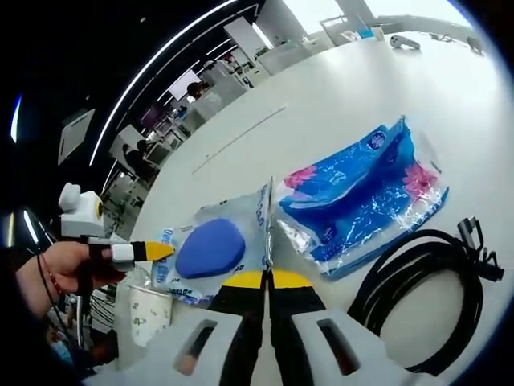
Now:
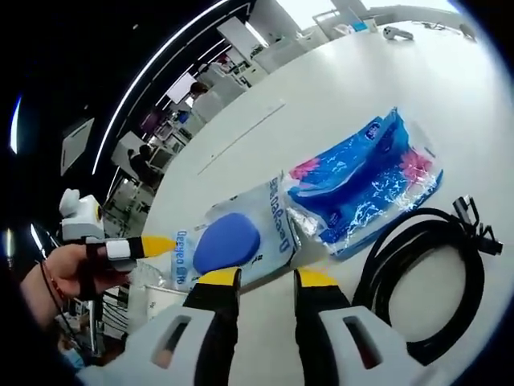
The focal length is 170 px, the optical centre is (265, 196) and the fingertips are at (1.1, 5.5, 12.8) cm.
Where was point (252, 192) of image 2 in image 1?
[243, 199]
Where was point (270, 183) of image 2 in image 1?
[260, 191]
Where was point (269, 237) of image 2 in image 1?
[253, 247]
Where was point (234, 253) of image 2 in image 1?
[217, 260]
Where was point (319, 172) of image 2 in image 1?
[315, 182]
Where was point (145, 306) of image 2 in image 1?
[128, 306]
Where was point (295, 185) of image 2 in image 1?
[289, 195]
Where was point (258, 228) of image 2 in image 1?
[244, 237]
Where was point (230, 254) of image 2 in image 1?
[214, 260]
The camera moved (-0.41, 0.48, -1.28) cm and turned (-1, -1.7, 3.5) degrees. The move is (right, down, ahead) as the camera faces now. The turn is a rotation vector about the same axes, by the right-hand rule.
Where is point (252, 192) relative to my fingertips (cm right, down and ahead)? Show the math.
In image 1: (243, 199)
Lens distortion: small
With the camera's turn undone = (243, 199) rotated by (1, 1.7, -3.5) degrees = (248, 197)
Shift in y = 197 − 192 = 5 px, too small to triangulate
Depth ≈ 21.6 cm
Right of the camera = (x − centre x) × depth ÷ focal length = (252 − 265) × 21.6 ÷ 170 = -1.7 cm
Down from the camera = (y − centre y) × depth ÷ focal length = (192 − 196) × 21.6 ÷ 170 = -0.5 cm
From the fingertips = (right, down, depth) − fingertips = (-1.7, -0.5, 21.6) − (1.1, 5.5, 12.8) = (-2.8, -6.0, 8.8) cm
Between the fingers? no
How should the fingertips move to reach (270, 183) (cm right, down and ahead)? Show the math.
In image 1: (260, 191)
Lens distortion: small
With the camera's turn undone = (260, 191) rotated by (1, 1.7, -3.5) degrees = (265, 188)
Shift in x = 265 − 270 = -5 px, too small to triangulate
Depth ≈ 19.8 cm
Right of the camera = (x − centre x) × depth ÷ focal length = (270 − 265) × 19.8 ÷ 170 = 0.6 cm
Down from the camera = (y − centre y) × depth ÷ focal length = (183 − 196) × 19.8 ÷ 170 = -1.5 cm
From the fingertips = (right, down, depth) − fingertips = (0.6, -1.5, 19.8) − (1.1, 5.5, 12.8) = (-0.5, -7.0, 7.0) cm
Between the fingers? no
